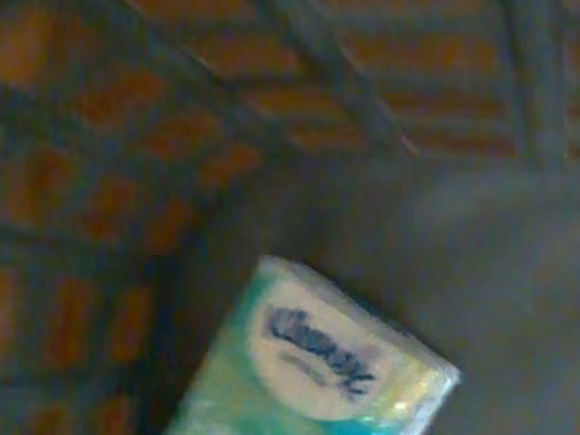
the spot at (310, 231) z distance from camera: 178 millimeters
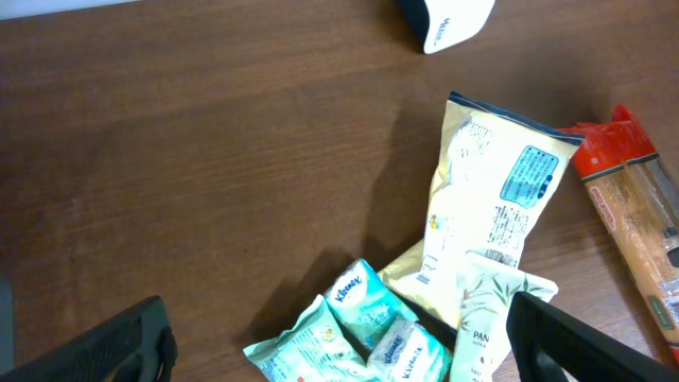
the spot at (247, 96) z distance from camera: 384 millimeters
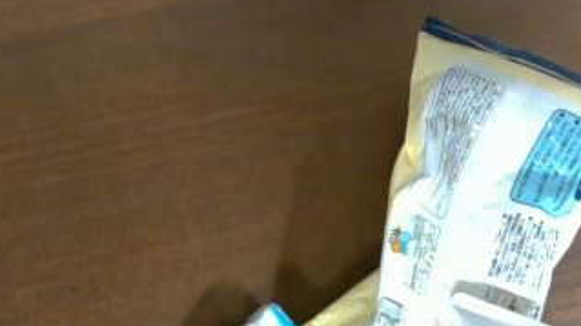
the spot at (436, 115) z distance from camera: 342 millimeters
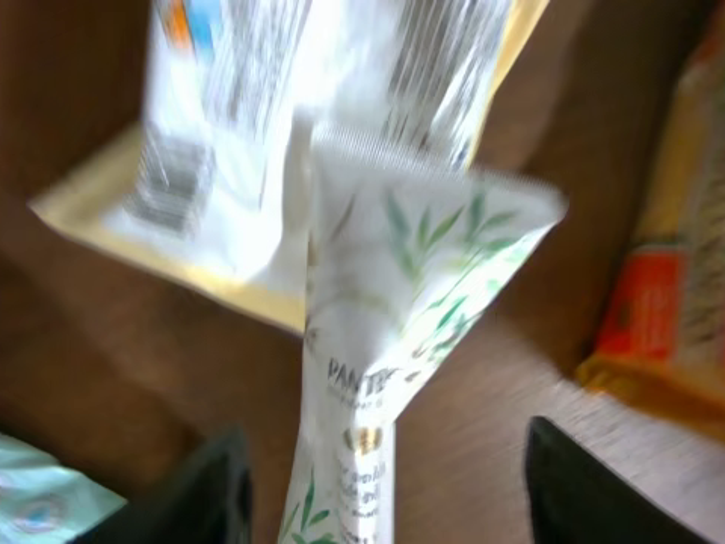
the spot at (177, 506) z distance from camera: 64 millimeters
